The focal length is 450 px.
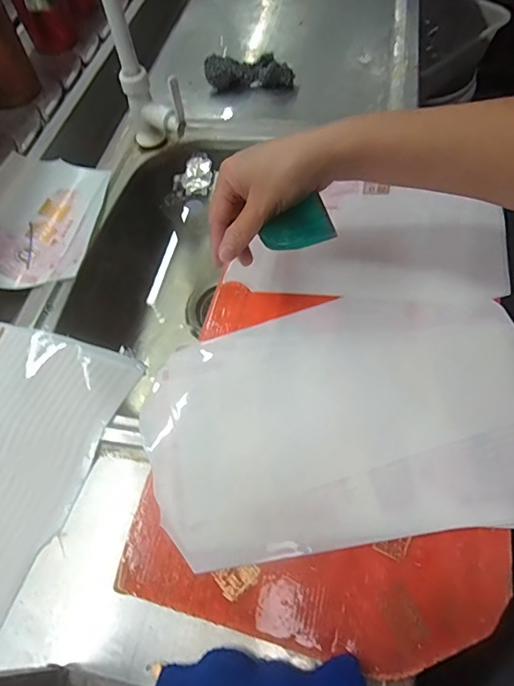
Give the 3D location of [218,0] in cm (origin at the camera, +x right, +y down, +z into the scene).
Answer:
(-6.9, -61.5, 81.6)

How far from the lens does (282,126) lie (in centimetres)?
61.9

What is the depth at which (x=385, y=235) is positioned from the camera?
48.5 cm

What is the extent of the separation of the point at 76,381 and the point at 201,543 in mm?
210

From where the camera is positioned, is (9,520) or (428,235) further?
(428,235)

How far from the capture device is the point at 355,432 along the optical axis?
372 millimetres

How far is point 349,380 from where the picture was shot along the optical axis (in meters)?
0.397

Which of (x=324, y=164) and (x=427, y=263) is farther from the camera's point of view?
(x=427, y=263)

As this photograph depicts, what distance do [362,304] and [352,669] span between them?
11.57 inches

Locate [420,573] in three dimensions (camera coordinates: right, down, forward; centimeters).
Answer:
(11.4, 16.0, 31.5)

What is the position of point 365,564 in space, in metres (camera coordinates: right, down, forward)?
(0.077, 0.157, 0.321)

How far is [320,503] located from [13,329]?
14.06 inches

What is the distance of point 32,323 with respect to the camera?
1.561 ft

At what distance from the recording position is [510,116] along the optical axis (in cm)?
31.5

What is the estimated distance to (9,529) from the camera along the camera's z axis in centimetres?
38.4

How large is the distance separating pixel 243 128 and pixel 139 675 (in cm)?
61.5

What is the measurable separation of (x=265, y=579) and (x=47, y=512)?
204 mm

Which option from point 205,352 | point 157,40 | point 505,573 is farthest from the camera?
point 157,40

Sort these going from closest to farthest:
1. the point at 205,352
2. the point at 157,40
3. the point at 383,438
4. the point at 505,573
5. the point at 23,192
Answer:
the point at 505,573, the point at 383,438, the point at 205,352, the point at 23,192, the point at 157,40

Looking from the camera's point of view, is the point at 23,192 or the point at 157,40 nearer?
the point at 23,192

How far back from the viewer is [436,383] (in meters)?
0.391

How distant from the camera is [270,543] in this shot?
1.105 feet

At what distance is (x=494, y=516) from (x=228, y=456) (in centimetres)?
20.4
